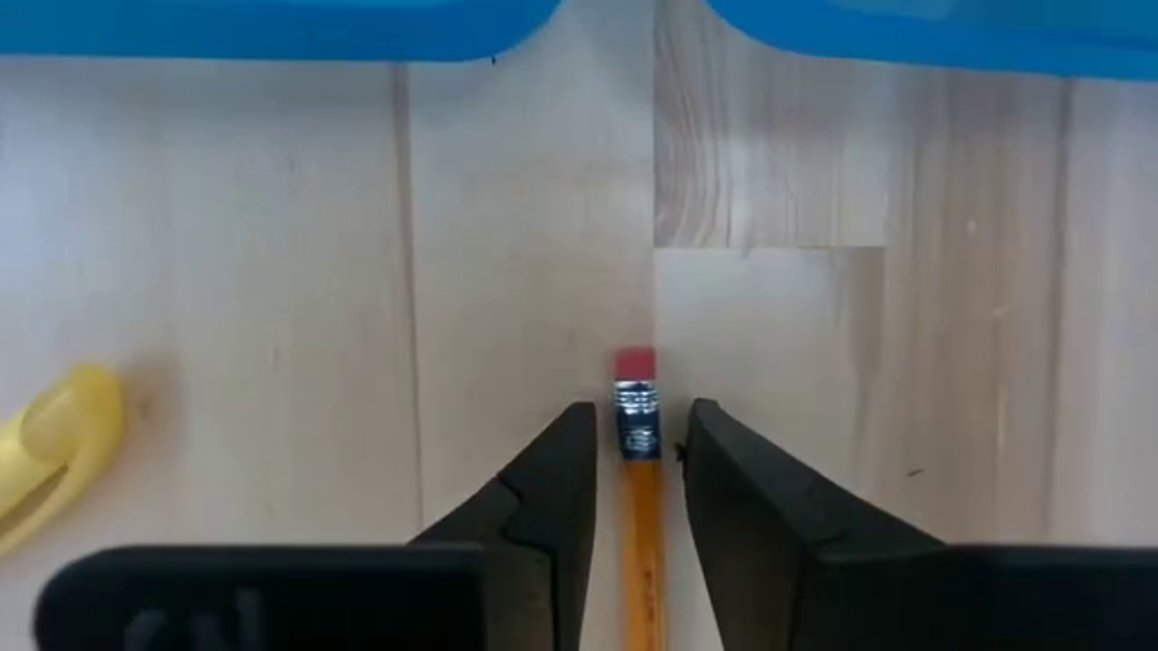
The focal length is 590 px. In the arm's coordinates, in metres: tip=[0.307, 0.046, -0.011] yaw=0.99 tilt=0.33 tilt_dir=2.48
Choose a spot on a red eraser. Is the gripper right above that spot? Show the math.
Red eraser: pixel (634, 358)
Spot straight below the gripper: (642, 428)
Offset right in the picture: about -0.002 m
Offset up in the picture: about 0.013 m
Picture right, in the arm's axes = (cos(yaw), sin(yaw)) = (cos(0.99), sin(0.99)) = (0.549, 0.836)
Picture up, in the arm's axes = (-sin(yaw), cos(yaw)) = (-0.836, 0.549)
Move = offset right * picture right + offset up * picture up = -0.002 * (0.549, 0.836) + 0.013 * (-0.836, 0.549) = (-0.012, 0.005) m
New position = tip + move = (0.307, 0.046) + (-0.012, 0.005) = (0.295, 0.051) m
Distance to move = sqrt((-0.012)^2 + 0.005^2) = 0.013 m
Lined up (within 0.02 m)? 0.013 < 0.02, so yes
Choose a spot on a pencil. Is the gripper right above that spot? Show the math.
Pencil: pixel (637, 398)
Spot straight below the gripper: (642, 428)
Offset right in the picture: about -0.002 m
Offset up in the picture: about 0.006 m
Picture right, in the arm's axes = (cos(yaw), sin(yaw)) = (cos(0.99), sin(0.99)) = (0.549, 0.836)
Picture up, in the arm's axes = (-sin(yaw), cos(yaw)) = (-0.836, 0.549)
Move = offset right * picture right + offset up * picture up = -0.002 * (0.549, 0.836) + 0.006 * (-0.836, 0.549) = (-0.006, 0.002) m
New position = tip + move = (0.307, 0.046) + (-0.006, 0.002) = (0.301, 0.048) m
Distance to move = sqrt((-0.006)^2 + 0.002^2) = 0.006 m
Lined up (within 0.02 m)? 0.006 < 0.02, so yes
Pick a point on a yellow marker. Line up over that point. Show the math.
Yellow marker: pixel (62, 434)
Spot straight below the gripper: (642, 428)
Offset right in the picture: about -0.101 m
Offset up in the picture: about 0.001 m
Picture right, in the arm's axes = (cos(yaw), sin(yaw)) = (cos(0.99), sin(0.99)) = (0.549, 0.836)
Picture up, in the arm's axes = (-sin(yaw), cos(yaw)) = (-0.836, 0.549)
Move = offset right * picture right + offset up * picture up = -0.101 * (0.549, 0.836) + 0.001 * (-0.836, 0.549) = (-0.056, -0.084) m
New position = tip + move = (0.307, 0.046) + (-0.056, -0.084) = (0.251, -0.038) m
Distance to move = sqrt((-0.056)^2 + (-0.084)^2) = 0.101 m
Lined up already (within 0.02 m)? 0.101 >= 0.02, so no
